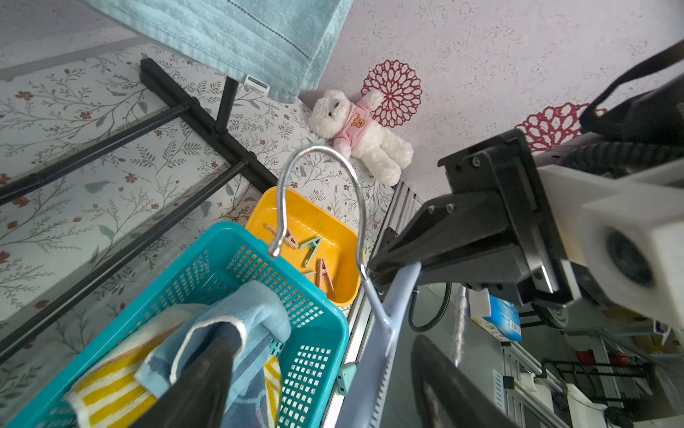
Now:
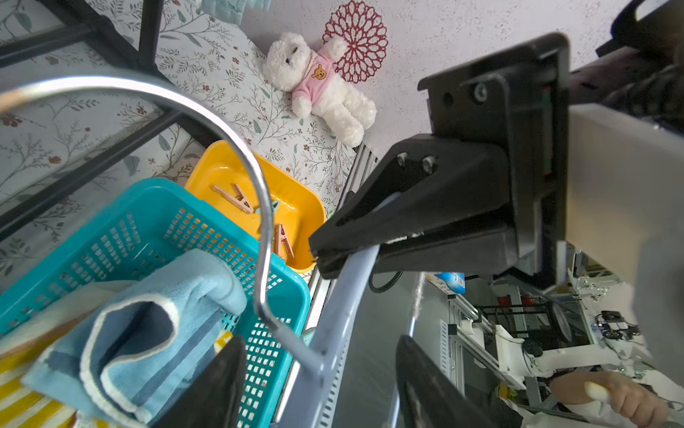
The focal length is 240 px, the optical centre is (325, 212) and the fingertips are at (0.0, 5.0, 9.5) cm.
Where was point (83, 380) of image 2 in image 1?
[171, 382]
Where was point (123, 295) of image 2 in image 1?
[207, 316]
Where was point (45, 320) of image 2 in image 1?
[147, 331]
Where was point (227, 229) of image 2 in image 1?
[276, 263]
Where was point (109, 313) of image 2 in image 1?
[196, 329]
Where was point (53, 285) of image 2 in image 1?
[154, 304]
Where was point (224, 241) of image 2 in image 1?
[275, 274]
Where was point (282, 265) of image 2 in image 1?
[323, 298]
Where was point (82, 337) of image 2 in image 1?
[172, 347]
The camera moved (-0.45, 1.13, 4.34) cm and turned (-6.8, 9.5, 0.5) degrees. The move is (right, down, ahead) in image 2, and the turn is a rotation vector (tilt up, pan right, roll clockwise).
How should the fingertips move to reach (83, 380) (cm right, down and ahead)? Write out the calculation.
In image 1: (171, 382)
Lens distortion: small
With the camera's turn undone = (171, 382) rotated by (6.8, -9.5, -0.5) degrees = (125, 362)
Parallax in x = 125 − 83 = 42 px
Pixels from centre = 125 − 325 = -200 px
Depth = (focal length × move right − pixels from centre × move ahead) ÷ parallax = (240 × (-0.45) − (-200) × 4.34) ÷ 42 = (-108 − (-868)) ÷ 42 = 760 ÷ 42 = 18.1 cm
Right of the camera ≈ -18.3 cm
Down from the camera ≈ 12.0 cm
Offset = (right, down, depth) − fingertips = (-18.3, 12.0, 18.1) − (0.0, 5.0, 9.5) = (-18.3, 7.0, 8.6) cm
Would closing now pinch that exact spot? no
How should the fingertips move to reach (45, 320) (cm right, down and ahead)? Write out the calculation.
In image 1: (147, 331)
Lens distortion: small
With the camera's turn undone = (147, 331) rotated by (6.8, -9.5, -0.5) degrees = (90, 314)
Parallax in x = 90 − 45 = 45 px
Pixels from centre = 90 − 325 = -235 px
Depth = (focal length × move right − pixels from centre × move ahead) ÷ parallax = (240 × (-0.45) − (-235) × 4.34) ÷ 45 = (-108 − (-1019.9)) ÷ 45 = 911.9 ÷ 45 = 20.3 cm
Right of the camera ≈ -23.8 cm
Down from the camera ≈ 8.7 cm
Offset = (right, down, depth) − fingertips = (-23.8, 8.7, 20.3) − (0.0, 5.0, 9.5) = (-23.8, 3.7, 10.8) cm
Would closing now pinch that exact spot? no
